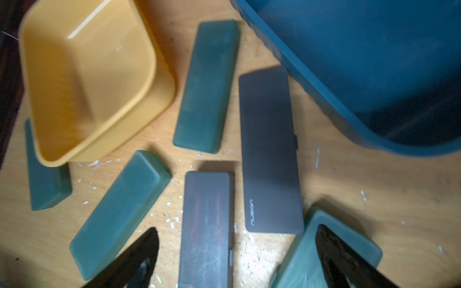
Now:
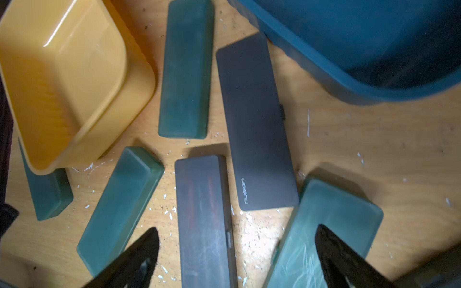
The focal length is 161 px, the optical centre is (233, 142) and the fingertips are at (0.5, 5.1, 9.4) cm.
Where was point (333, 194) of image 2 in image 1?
[336, 227]
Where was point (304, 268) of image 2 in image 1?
out of view
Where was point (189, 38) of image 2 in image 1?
[215, 58]
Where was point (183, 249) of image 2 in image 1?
[183, 261]
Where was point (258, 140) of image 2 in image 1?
[271, 165]
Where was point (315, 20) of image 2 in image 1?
[332, 63]
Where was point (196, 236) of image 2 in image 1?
[198, 250]
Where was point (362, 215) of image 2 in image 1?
[363, 252]
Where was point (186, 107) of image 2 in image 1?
[203, 121]
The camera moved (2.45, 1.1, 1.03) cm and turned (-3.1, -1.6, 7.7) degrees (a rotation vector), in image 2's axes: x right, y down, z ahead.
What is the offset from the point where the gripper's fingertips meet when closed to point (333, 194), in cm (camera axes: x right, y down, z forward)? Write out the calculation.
Match in image 1: (336, 227)
Lens distortion: small
Without the rotation = (336, 227) rotated by (3.1, 1.6, -7.7) degrees = (350, 203)
Shift in x = 350 − 333 = 17 px
Pixels from centre = 350 − 233 = 117 px
Depth = (focal length × move right − pixels from centre × move ahead) ÷ shift = (161 × 2.45 − 117 × 1.03) ÷ 17 = (394.45 − 120.51) ÷ 17 = 273.94 ÷ 17 = 16.1 cm
Right of the camera ≈ 10.0 cm
Down from the camera ≈ 4.8 cm
Offset = (right, down, depth) − fingertips = (10.0, 4.8, 16.1) − (0.5, 5.1, 9.4) = (9.5, -0.3, 6.7) cm
Is that point where the fingertips would close? no
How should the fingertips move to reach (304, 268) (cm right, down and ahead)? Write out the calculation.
Match in image 1: out of view, so can't triangulate
Depth ≈ 16.5 cm
Right of the camera ≈ 7.3 cm
Down from the camera ≈ 12.1 cm
Offset = (right, down, depth) − fingertips = (7.3, 12.1, 16.5) − (0.5, 5.1, 9.4) = (6.8, 7.0, 7.1) cm
Is that point where the fingertips would close? no
